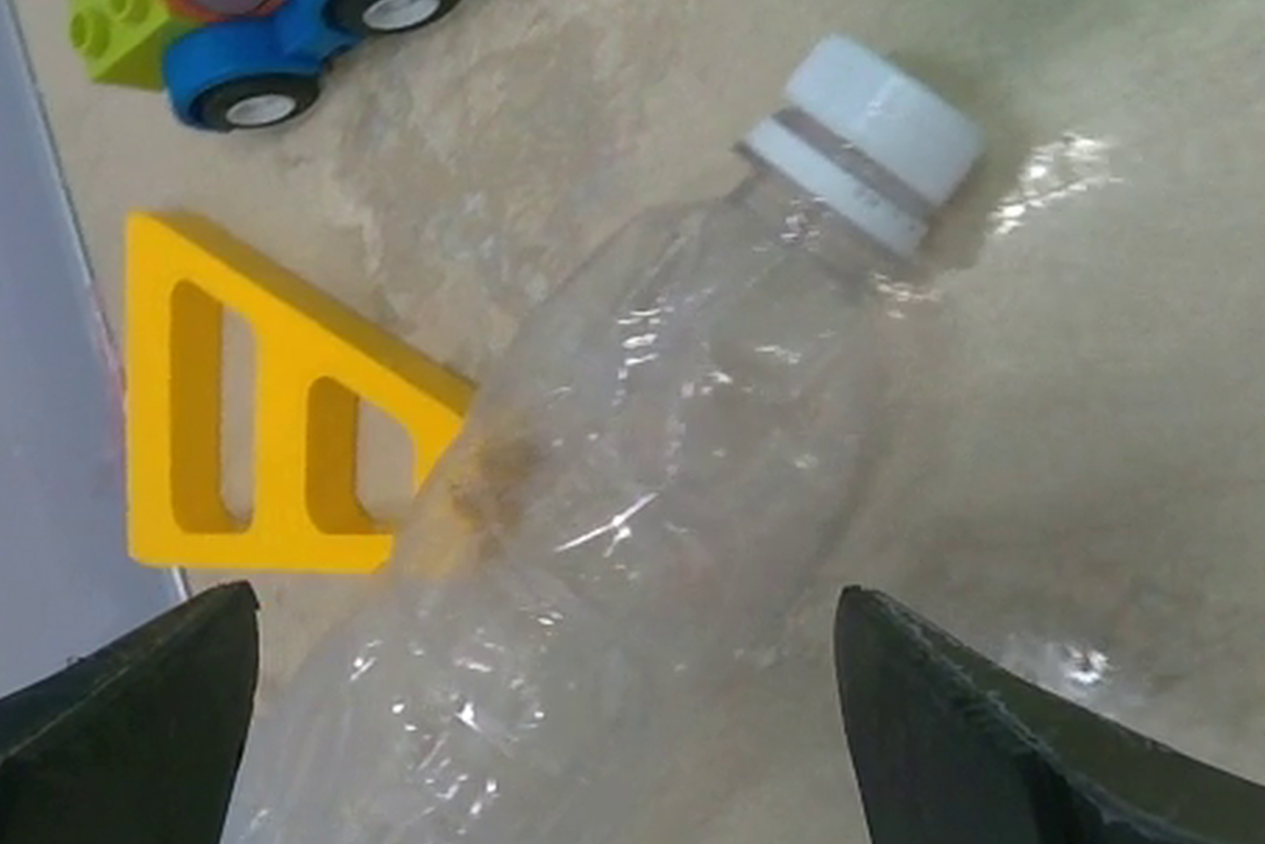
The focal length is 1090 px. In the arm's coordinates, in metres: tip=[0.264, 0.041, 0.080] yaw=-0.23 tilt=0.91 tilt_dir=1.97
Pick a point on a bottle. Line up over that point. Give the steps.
Bottle: pixel (650, 480)
Spot straight below the gripper: (729, 538)
Error right in the image ~ -0.007 m
Error up in the image ~ 0.012 m
Image right, in the arm's axes = (cos(yaw), sin(yaw)) = (cos(-0.23), sin(-0.23)) = (0.974, -0.228)
Image up, in the arm's axes = (-sin(yaw), cos(yaw)) = (0.228, 0.974)
Move = error right * image right + error up * image up = -0.007 * (0.974, -0.228) + 0.012 * (0.228, 0.974) = (-0.004, 0.013) m
Goal = tip + move = (0.264, 0.041) + (-0.004, 0.013) = (0.260, 0.054) m
Distance to move = sqrt((-0.004)**2 + 0.013**2) = 0.014 m
Lined up already (within 0.02 m)? 0.014 < 0.02, so yes
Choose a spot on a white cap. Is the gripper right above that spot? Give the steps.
White cap: pixel (915, 146)
Spot straight below the gripper: (729, 538)
Error right in the image ~ 0.033 m
Error up in the image ~ 0.063 m
Image right, in the arm's axes = (cos(yaw), sin(yaw)) = (cos(-0.23), sin(-0.23)) = (0.974, -0.228)
Image up, in the arm's axes = (-sin(yaw), cos(yaw)) = (0.228, 0.974)
Move = error right * image right + error up * image up = 0.033 * (0.974, -0.228) + 0.063 * (0.228, 0.974) = (0.047, 0.054) m
Goal = tip + move = (0.264, 0.041) + (0.047, 0.054) = (0.311, 0.095) m
Distance to move = sqrt(0.047**2 + 0.054**2) = 0.072 m
Lined up (within 0.02 m)? 0.072 >= 0.02, so no
